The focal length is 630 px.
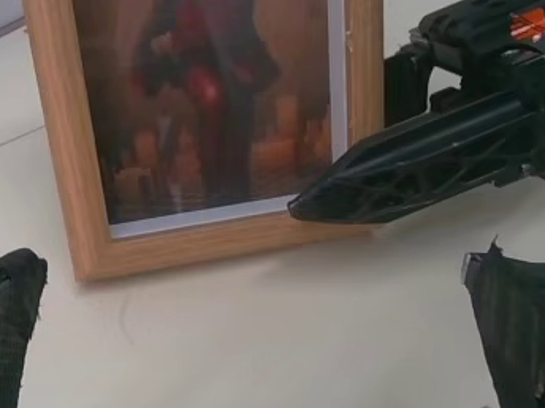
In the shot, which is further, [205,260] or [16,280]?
[205,260]

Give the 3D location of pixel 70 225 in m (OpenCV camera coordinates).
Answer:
(-0.075, 0.008, 0.224)

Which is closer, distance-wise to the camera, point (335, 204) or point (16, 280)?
point (16, 280)

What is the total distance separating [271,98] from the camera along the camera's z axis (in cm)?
23.2

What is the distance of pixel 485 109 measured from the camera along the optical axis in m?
0.213

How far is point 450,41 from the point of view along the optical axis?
0.777 ft

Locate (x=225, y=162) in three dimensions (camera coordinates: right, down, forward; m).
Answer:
(-0.018, -0.016, 0.236)

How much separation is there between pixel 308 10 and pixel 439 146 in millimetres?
66

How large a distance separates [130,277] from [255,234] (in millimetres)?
55

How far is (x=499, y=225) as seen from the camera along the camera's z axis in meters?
0.279

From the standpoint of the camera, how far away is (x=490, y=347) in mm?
99

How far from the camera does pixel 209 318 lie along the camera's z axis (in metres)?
0.237

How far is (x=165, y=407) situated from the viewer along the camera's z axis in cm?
20.3

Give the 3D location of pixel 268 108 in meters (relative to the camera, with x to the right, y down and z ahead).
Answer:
(-0.002, -0.035, 0.233)

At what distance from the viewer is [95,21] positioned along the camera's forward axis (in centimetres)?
20.7

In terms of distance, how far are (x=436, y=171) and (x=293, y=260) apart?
73 millimetres

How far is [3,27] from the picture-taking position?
40.6 cm

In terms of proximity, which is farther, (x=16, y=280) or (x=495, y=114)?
(x=495, y=114)

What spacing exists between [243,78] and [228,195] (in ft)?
0.146

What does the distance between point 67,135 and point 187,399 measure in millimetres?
100
